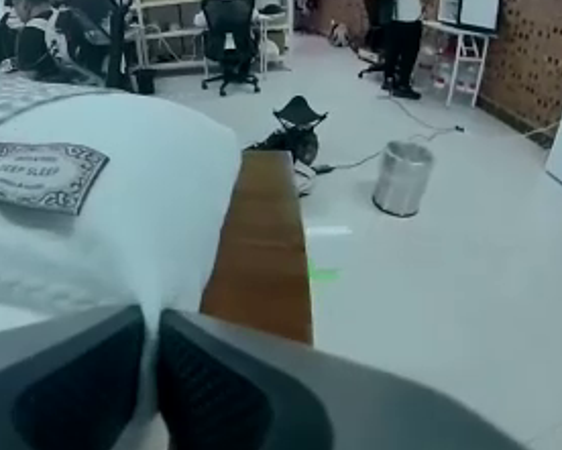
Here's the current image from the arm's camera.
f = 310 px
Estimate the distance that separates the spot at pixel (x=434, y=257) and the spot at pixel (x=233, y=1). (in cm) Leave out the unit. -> 251
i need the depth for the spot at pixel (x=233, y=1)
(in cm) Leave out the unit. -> 232
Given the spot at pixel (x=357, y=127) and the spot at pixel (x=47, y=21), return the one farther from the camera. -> spot at pixel (x=357, y=127)
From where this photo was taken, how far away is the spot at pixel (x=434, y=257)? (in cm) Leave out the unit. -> 140
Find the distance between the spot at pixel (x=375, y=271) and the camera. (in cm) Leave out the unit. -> 132
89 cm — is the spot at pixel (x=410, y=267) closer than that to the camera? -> no
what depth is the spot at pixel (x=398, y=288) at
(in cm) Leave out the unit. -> 126
